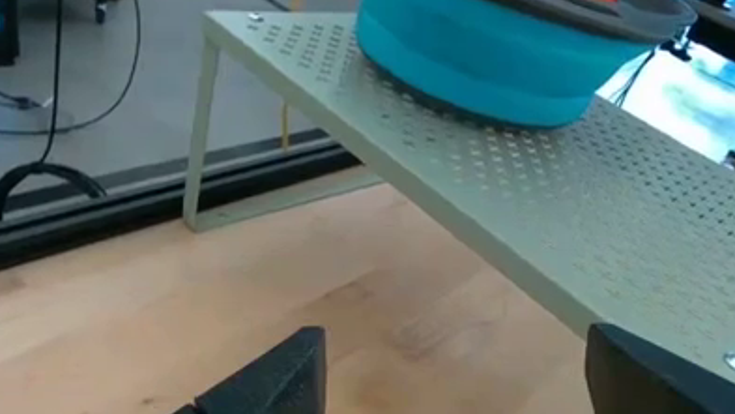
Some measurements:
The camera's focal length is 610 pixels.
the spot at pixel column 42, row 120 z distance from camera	201.9 centimetres.
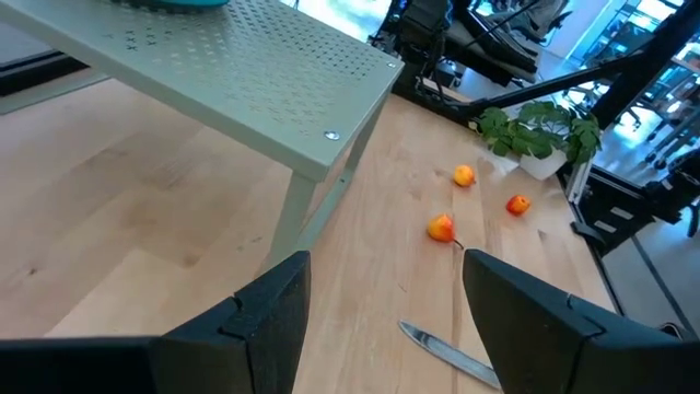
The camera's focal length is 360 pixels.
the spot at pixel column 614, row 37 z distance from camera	360.6 centimetres.
